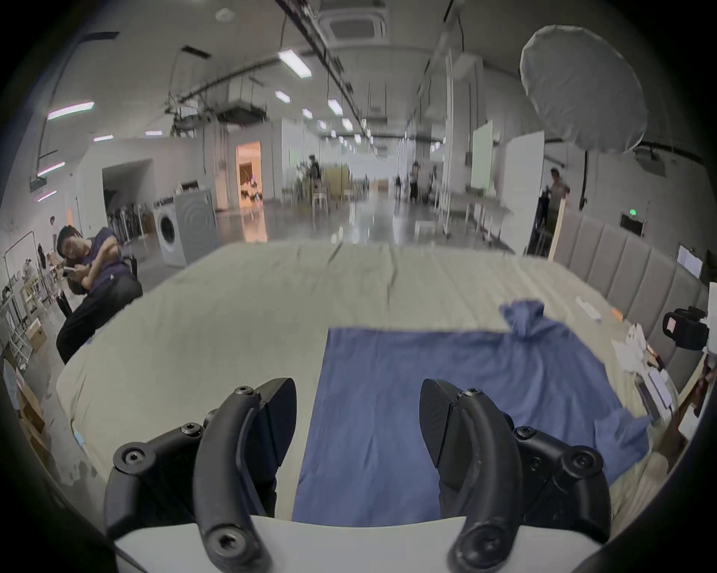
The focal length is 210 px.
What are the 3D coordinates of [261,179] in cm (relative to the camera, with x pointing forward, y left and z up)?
(605.3, 326.1, 361.6)

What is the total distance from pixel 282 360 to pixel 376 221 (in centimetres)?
396.0

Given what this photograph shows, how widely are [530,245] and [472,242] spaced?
3.101ft

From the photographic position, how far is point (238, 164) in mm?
5719

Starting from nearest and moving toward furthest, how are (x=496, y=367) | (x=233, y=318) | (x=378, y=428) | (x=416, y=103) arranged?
(x=378, y=428)
(x=496, y=367)
(x=233, y=318)
(x=416, y=103)

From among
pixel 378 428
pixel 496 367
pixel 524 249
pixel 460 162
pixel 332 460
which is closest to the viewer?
pixel 332 460

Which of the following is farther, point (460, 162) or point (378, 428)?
point (460, 162)

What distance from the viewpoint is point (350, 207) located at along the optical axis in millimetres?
5371

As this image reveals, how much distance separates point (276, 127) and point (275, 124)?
0.445 feet

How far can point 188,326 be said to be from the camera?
0.42m

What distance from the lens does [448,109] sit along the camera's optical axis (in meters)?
4.24

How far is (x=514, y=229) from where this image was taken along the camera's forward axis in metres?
2.56

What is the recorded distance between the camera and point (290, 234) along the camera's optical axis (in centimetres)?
324.5

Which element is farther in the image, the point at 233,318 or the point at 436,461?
the point at 233,318

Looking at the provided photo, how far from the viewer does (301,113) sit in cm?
572.4

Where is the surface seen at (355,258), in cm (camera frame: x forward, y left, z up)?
(82.9, 1.4, 11.3)

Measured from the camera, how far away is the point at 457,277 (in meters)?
0.69

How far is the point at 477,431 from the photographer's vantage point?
5.5cm

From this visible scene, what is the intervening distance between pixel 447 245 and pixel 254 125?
7.16 m

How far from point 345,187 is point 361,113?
298.2cm

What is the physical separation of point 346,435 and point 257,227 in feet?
14.26

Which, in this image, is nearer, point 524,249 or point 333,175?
point 524,249

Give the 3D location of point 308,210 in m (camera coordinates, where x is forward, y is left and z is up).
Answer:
(5.083, 1.273, 1.967)
